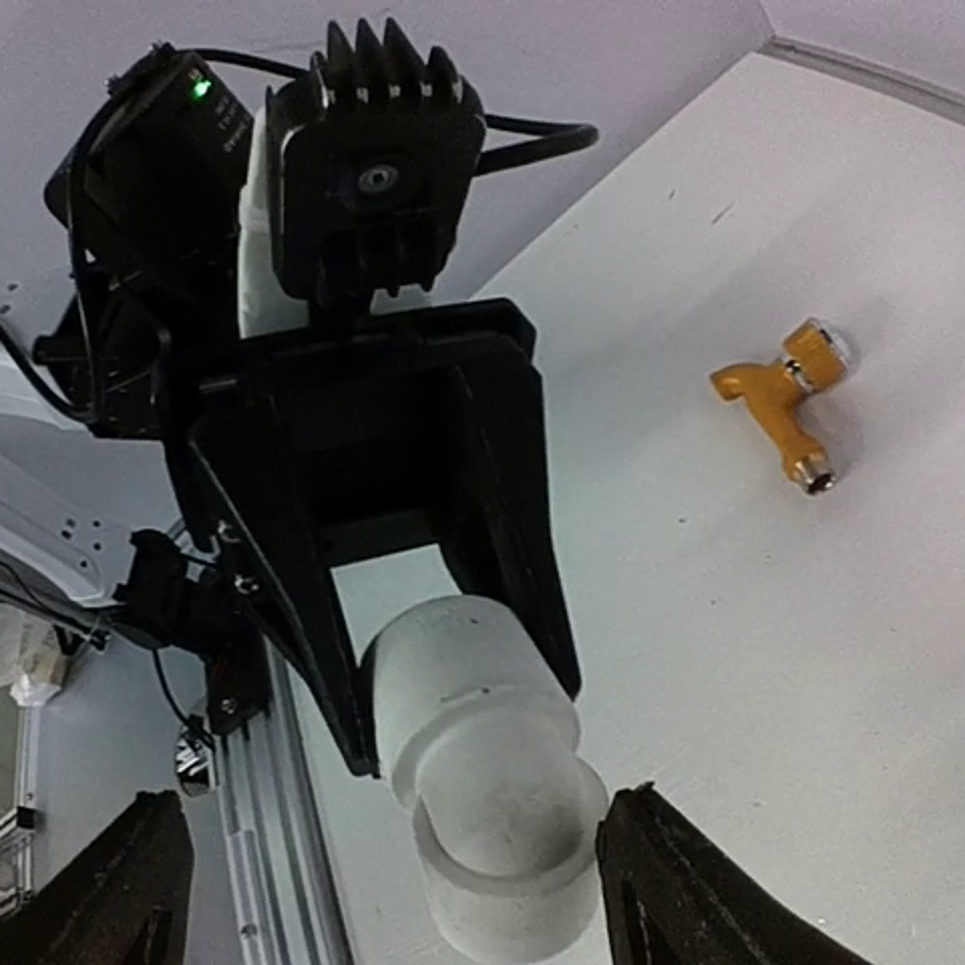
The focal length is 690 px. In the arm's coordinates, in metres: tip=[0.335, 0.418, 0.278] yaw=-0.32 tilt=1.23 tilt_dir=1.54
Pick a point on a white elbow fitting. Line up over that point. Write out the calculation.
White elbow fitting: at (477, 722)
Where the gripper would land: (444, 836)
Error right in the image ~ 0.006 m
Error up in the image ~ 0.019 m
Image right, in the arm's axes = (cos(yaw), sin(yaw)) = (cos(-0.32), sin(-0.32)) = (0.949, -0.315)
Image up, in the arm's axes = (-sin(yaw), cos(yaw)) = (0.315, 0.949)
Move = error right * image right + error up * image up = 0.006 * (0.949, -0.315) + 0.019 * (0.315, 0.949) = (0.012, 0.016) m
Target = tip + move = (0.335, 0.418) + (0.012, 0.016) = (0.347, 0.434) m
Length of the move = sqrt(0.012**2 + 0.016**2) = 0.02000 m
Lined up before the move (within 0.02 m)? 0.02000 >= 0.02, so no
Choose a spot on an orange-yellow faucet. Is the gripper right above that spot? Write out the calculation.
Orange-yellow faucet: at (813, 362)
Where the gripper would land: (444, 836)
Error right in the image ~ 0.107 m
Error up in the image ~ 0.248 m
Image right, in the arm's axes = (cos(yaw), sin(yaw)) = (cos(-0.32), sin(-0.32)) = (0.949, -0.315)
Image up, in the arm's axes = (-sin(yaw), cos(yaw)) = (0.315, 0.949)
Move = error right * image right + error up * image up = 0.107 * (0.949, -0.315) + 0.248 * (0.315, 0.949) = (0.180, 0.202) m
Target = tip + move = (0.335, 0.418) + (0.180, 0.202) = (0.515, 0.620) m
Length of the move = sqrt(0.180**2 + 0.202**2) = 0.271 m
Lined up (within 0.02 m)? 0.271 >= 0.02, so no
